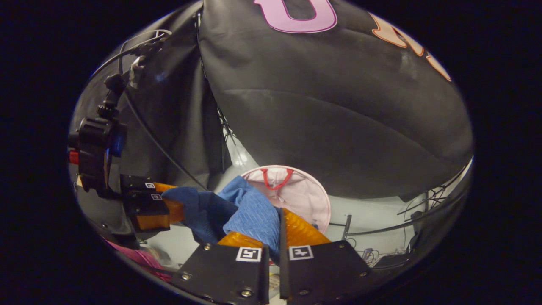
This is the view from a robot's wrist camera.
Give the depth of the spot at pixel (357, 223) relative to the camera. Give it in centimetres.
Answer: Depth: 58.7 cm.
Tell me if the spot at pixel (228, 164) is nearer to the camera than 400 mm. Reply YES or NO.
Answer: NO
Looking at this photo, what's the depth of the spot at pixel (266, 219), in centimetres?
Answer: The depth is 9.9 cm.
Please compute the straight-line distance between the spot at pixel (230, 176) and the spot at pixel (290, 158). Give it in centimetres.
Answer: Roughly 43.3 cm in a straight line.
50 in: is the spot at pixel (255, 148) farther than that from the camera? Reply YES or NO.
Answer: NO
